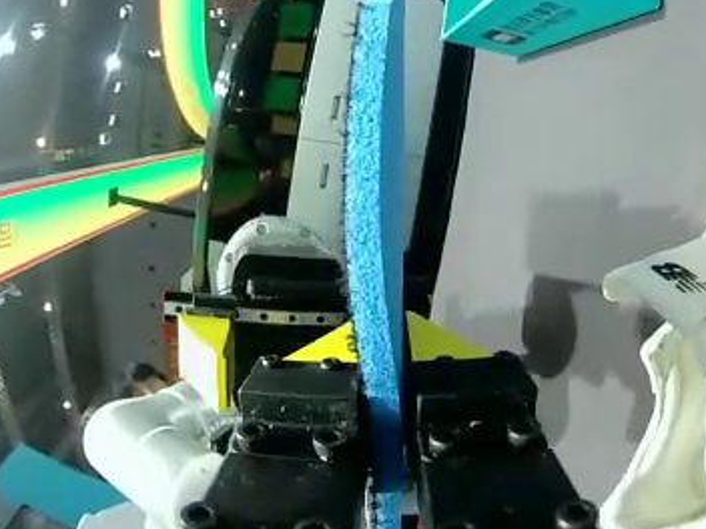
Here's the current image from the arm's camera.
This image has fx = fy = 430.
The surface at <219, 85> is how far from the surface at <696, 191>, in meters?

Roughly 2.586 m

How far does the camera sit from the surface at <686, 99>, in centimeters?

Roughly 25.5 cm

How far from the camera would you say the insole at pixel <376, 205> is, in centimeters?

Roughly 7.3 cm

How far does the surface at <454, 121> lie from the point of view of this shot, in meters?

Roughly 2.440 m

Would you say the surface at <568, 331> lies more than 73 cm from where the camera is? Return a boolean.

False

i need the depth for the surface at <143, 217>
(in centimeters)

Roughly 625.8 cm

